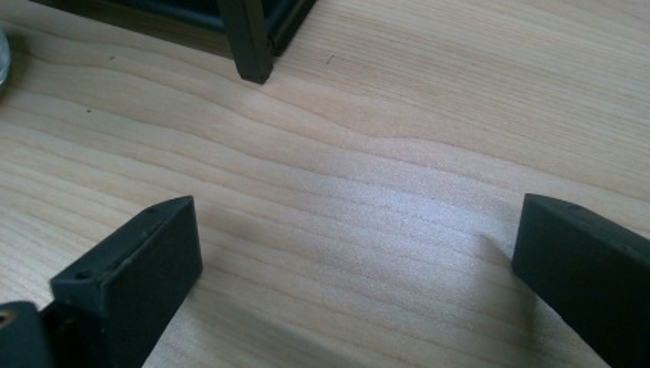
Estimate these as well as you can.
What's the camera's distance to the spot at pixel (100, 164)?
The depth of the spot at pixel (100, 164) is 11.2 cm.
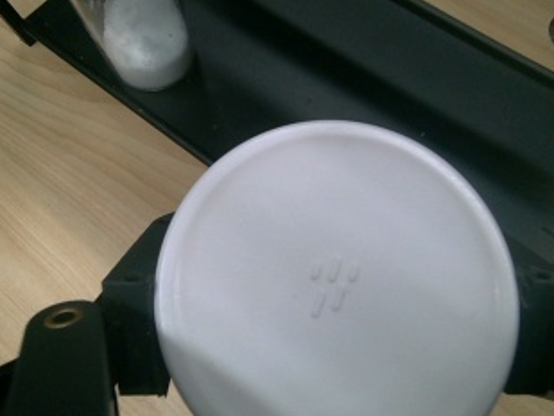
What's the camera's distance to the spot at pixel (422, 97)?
The depth of the spot at pixel (422, 97) is 26.7 cm.
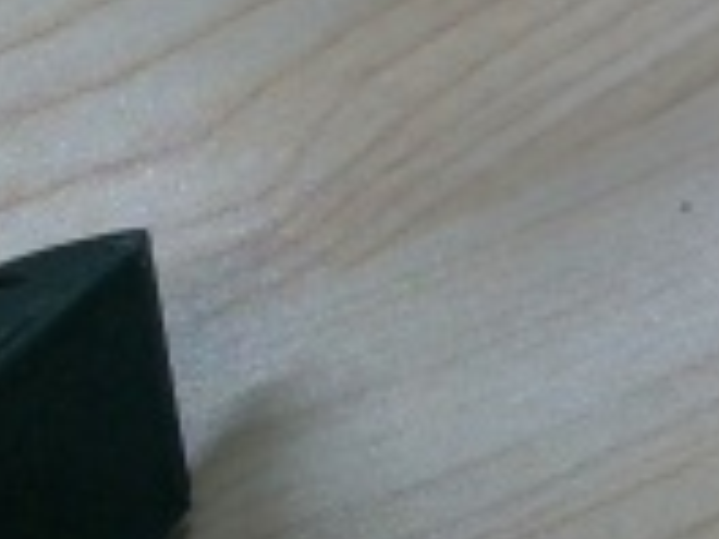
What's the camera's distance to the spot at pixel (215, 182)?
The depth of the spot at pixel (215, 182) is 11.3 cm.
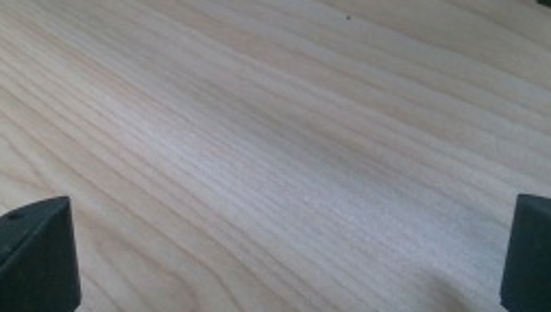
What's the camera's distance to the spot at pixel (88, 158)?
The depth of the spot at pixel (88, 158) is 12.4 cm.
